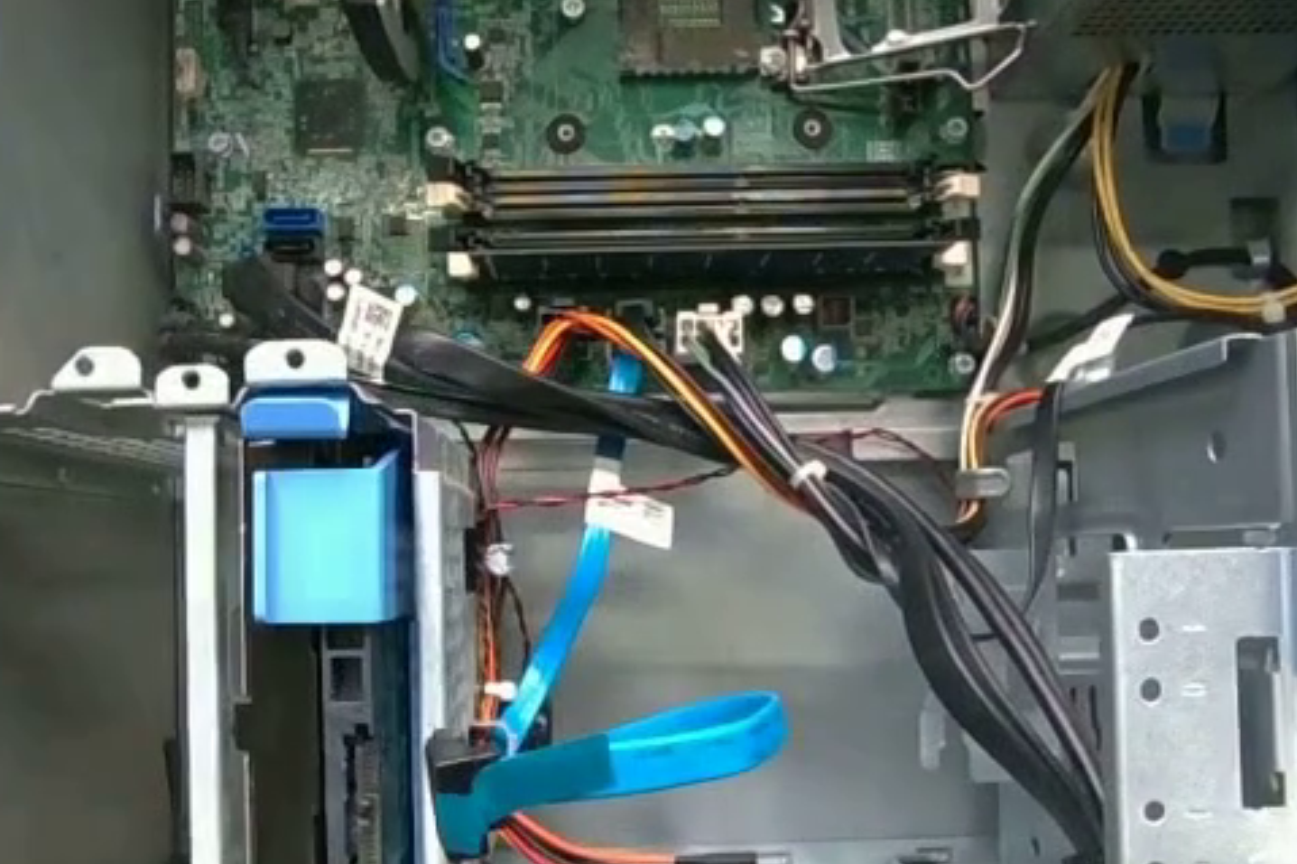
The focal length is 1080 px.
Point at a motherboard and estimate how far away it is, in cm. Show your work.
Location: (480, 93)
Edges: (174, 132), (978, 132)
Size in the image = 978 − 174 = 804 px
Actual size ≈ 24.4 cm
Depth = focal length × actual size / size in the image = 1080 × 24.4 / 804 = 32.8 cm
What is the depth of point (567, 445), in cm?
29.1
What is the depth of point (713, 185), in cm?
31.7
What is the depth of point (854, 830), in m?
0.34
